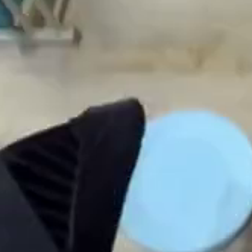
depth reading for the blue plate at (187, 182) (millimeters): 434
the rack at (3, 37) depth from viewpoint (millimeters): 525
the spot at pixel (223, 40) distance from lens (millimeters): 483
